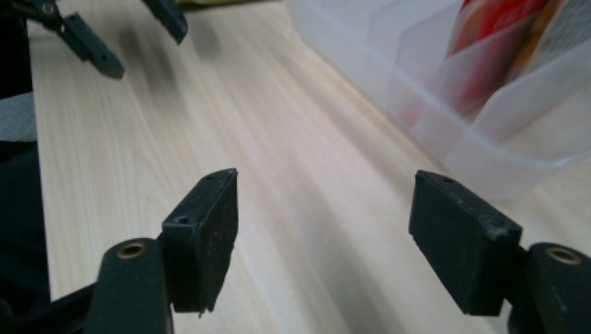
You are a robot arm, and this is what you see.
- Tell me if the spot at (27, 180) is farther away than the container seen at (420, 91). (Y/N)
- Y
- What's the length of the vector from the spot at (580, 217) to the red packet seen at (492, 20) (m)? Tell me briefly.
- I get 0.108 m.
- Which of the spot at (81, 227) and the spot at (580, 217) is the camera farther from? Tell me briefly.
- I think the spot at (81, 227).
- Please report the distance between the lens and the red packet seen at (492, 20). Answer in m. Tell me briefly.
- Roughly 0.139 m from the viewpoint.
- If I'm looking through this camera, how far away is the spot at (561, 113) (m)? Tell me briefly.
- Looks like 0.180 m.
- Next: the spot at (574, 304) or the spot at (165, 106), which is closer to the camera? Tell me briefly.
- The spot at (574, 304).
